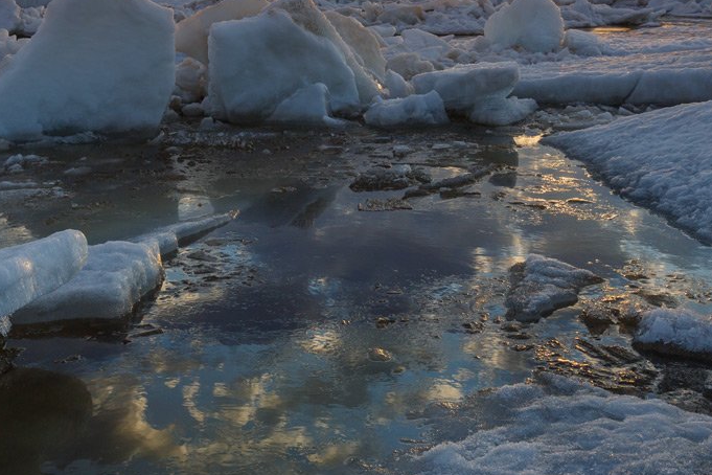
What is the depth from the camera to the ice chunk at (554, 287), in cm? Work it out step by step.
Edges: (510, 279), (603, 279)
Physical span across the line of sight ~ 34.1 cm
Span in the image = 603 - 510 = 93 px
Focal length ~ 800 px
Depth = focal length * physical span / span in the image = 800 * 34.1 / 93 = 293.3 cm
